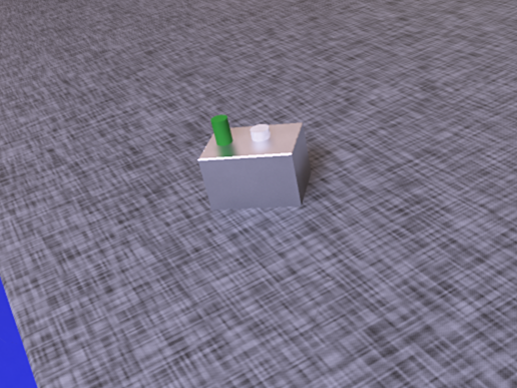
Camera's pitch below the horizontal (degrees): 30
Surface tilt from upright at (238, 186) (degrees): 0
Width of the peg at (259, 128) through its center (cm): 1.4
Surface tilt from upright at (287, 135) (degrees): 90
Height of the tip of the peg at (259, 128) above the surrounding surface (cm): 0.7
